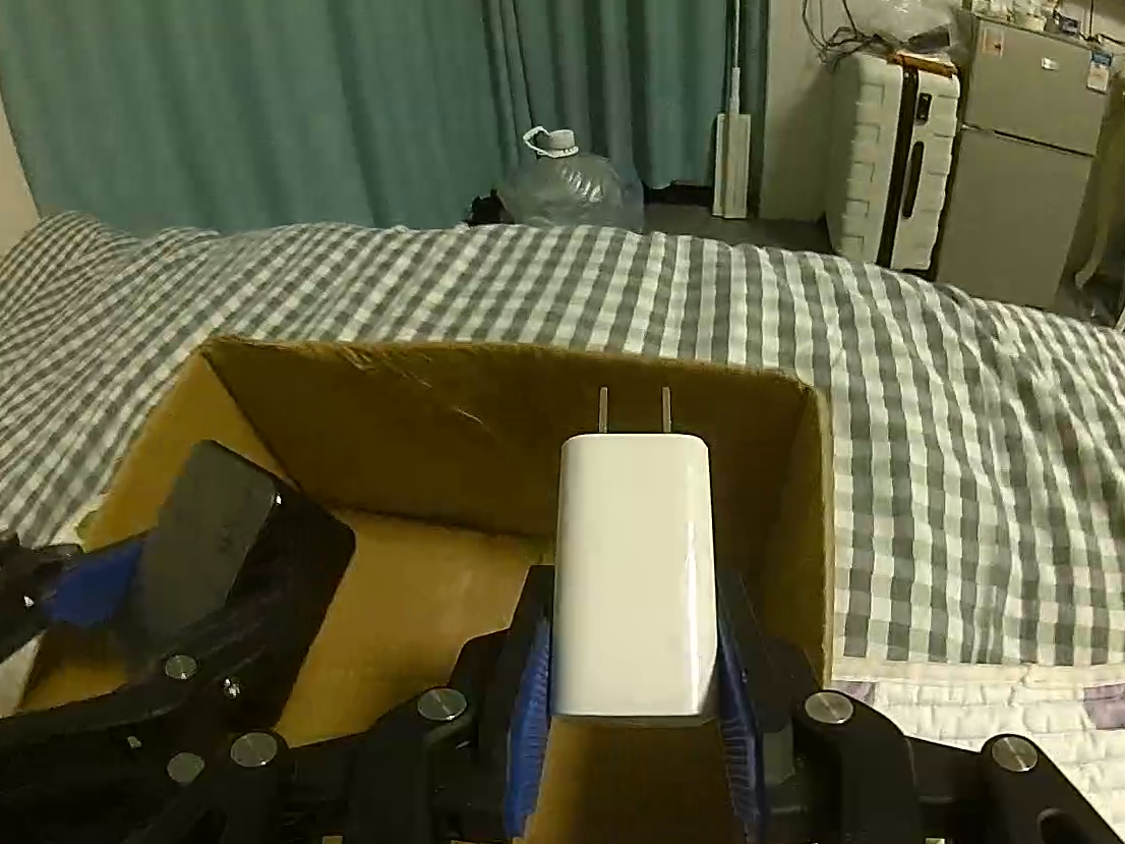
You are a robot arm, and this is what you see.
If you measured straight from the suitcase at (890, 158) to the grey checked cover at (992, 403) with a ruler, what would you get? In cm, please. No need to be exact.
approximately 134 cm

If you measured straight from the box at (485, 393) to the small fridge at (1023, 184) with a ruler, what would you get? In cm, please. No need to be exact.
approximately 168 cm

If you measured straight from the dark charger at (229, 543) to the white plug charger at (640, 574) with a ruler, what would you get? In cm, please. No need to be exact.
approximately 10 cm

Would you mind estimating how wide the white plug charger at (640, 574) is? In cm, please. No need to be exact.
approximately 3 cm

